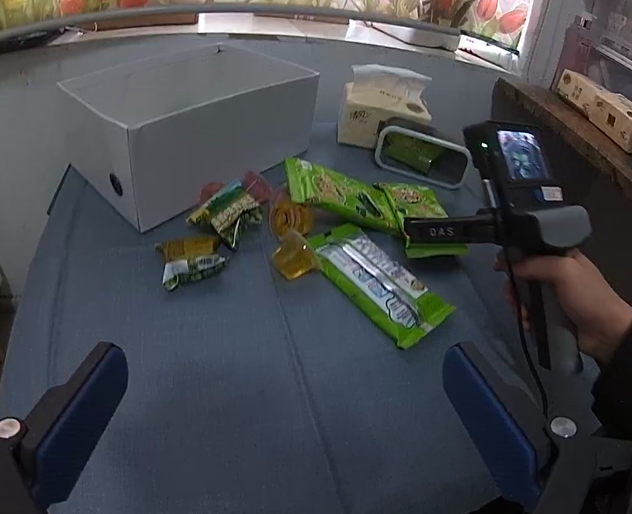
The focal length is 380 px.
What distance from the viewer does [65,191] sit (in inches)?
15.67

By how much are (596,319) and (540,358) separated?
0.215 ft

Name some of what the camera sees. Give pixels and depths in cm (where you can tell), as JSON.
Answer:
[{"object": "cluttered wooden shelf", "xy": [625, 151]}, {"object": "tissue pack", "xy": [382, 108], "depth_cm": 53.0}, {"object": "open white box", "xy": [195, 132], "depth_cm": 35.3}, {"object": "table", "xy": [232, 394], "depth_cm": 26.9}]

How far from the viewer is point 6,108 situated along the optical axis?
51.4 cm

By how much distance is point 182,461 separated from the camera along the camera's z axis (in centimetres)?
22.3

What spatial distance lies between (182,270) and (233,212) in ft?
0.26

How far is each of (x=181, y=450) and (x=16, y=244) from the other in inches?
32.51

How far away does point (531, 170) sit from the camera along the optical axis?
0.28m

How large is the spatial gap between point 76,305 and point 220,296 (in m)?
0.13

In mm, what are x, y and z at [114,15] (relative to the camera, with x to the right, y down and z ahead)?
(-314, -379, 456)

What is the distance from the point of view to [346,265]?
0.37 m

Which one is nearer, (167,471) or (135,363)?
(167,471)

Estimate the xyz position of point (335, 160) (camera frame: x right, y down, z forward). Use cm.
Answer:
(2.8, -13.8, 54.2)

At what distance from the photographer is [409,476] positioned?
0.792ft

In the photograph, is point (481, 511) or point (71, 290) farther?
point (71, 290)

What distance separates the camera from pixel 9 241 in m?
0.72

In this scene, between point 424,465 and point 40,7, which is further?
point 40,7

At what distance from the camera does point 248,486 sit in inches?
8.71
